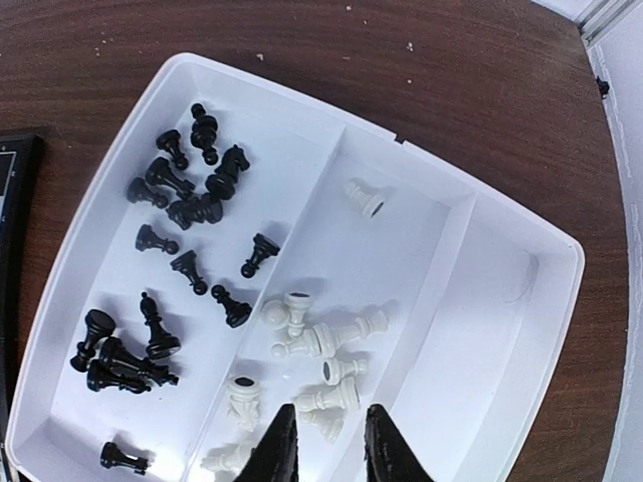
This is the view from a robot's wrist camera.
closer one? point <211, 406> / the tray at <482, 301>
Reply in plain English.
In the depth comparison of point <211, 406> and the tray at <482, 301>, the closer one is point <211, 406>.

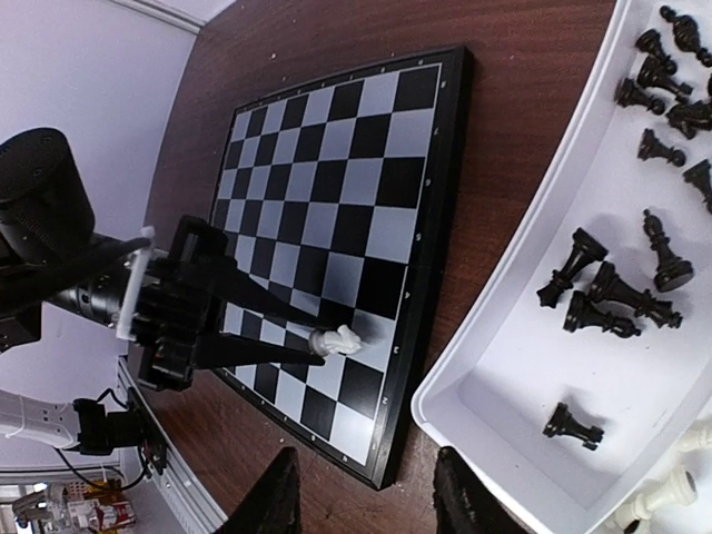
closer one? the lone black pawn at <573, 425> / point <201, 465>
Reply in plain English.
In the depth comparison of the lone black pawn at <573, 425> and point <201, 465>, the closer one is the lone black pawn at <573, 425>.

